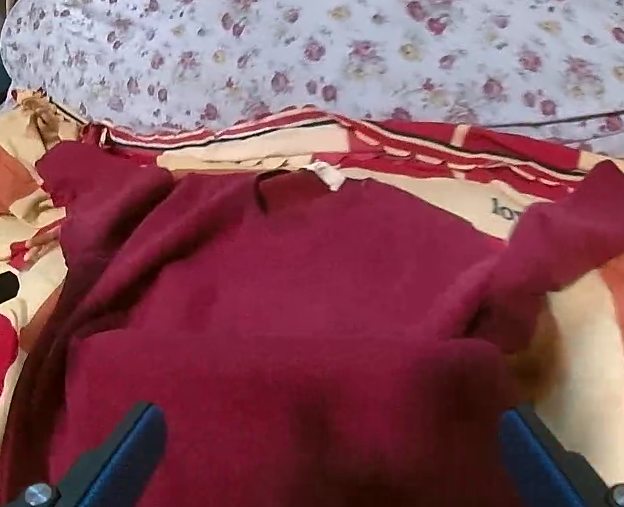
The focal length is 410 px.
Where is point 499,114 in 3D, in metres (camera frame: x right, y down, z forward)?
(0.207, -0.160, 0.410)

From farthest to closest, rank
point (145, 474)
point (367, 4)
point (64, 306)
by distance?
point (367, 4) → point (64, 306) → point (145, 474)

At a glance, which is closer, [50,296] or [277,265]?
[277,265]

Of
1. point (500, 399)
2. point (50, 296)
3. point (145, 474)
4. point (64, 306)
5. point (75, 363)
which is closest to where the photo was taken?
point (145, 474)

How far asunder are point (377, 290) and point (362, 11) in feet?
1.150

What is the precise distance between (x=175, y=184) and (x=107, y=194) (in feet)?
0.335

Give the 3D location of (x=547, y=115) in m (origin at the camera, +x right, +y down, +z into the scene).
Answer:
(0.259, -0.160, 0.389)

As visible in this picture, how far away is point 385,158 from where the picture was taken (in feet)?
1.455

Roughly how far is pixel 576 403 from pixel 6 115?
2.959 feet

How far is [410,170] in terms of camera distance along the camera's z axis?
426 millimetres

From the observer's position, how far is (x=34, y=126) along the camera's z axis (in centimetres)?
56.5

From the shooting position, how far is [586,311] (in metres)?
0.241

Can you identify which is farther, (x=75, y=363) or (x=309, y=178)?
(x=309, y=178)

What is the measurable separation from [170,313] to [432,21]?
0.414 meters

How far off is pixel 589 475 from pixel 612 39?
1.648ft

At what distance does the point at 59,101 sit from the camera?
2.070ft

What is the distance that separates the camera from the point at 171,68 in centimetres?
54.1

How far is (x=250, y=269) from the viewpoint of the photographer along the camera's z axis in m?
0.319

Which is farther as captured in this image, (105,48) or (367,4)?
(105,48)

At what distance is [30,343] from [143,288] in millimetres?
136

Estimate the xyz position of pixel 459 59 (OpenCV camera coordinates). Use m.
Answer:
(0.163, -0.223, 0.410)

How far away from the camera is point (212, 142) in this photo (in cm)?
52.4

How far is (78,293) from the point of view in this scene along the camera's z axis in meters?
0.307
